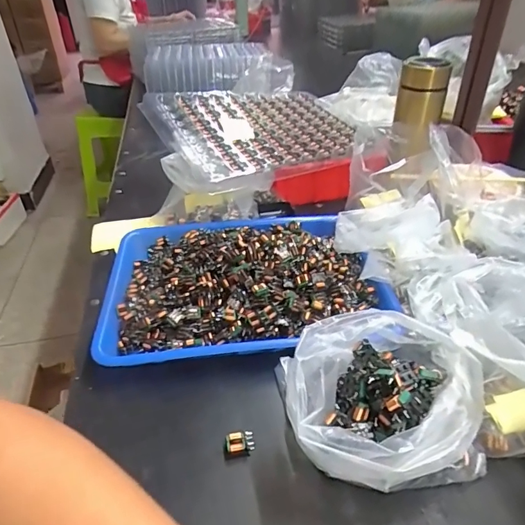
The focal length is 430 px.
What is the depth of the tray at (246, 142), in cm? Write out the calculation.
Edge pixels: (156, 133), (354, 133)
Actual span: about 32.7 cm
Apparent span = 354 - 156 = 198 px
Depth = focal length * actual span / apparent span = 430 * 32.7 / 198 = 71.0 cm
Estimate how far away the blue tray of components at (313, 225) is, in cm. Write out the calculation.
Edge pixels: (92, 337), (400, 305)
Actual span: about 37.8 cm
Apparent span = sqrt((400 - 92)^2 + (337 - 305)^2) = 310 px
Depth = focal length * actual span / apparent span = 430 * 37.8 / 310 = 52.4 cm
